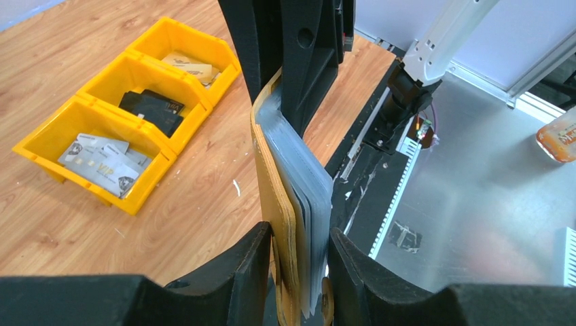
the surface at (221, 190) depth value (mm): 493
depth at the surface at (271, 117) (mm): 140
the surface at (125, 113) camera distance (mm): 432
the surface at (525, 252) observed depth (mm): 551
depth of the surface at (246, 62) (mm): 153
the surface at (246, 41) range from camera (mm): 147
